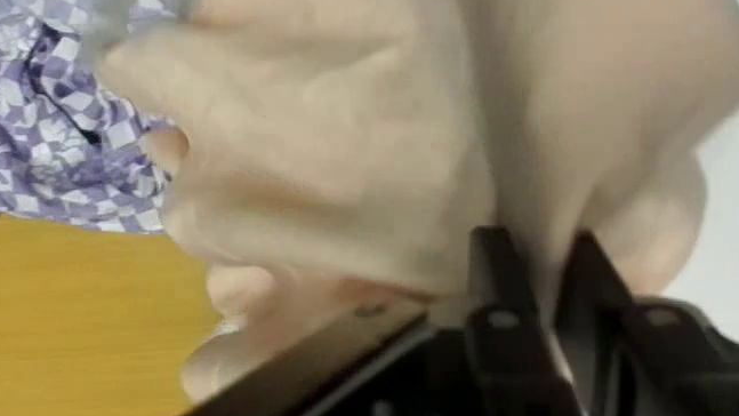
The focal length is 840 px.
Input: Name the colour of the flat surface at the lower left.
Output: Yellow-brown
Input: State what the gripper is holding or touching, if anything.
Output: A beige or peach cloth
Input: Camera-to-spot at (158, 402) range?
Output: About 0.626 m from the camera.
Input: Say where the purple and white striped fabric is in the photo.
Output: The purple and white fabric at the upper left is checked, not striped.
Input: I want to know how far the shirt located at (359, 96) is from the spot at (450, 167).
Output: The distance is about 0.028 m.
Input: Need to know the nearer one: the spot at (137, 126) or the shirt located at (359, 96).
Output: Going with the shirt located at (359, 96).
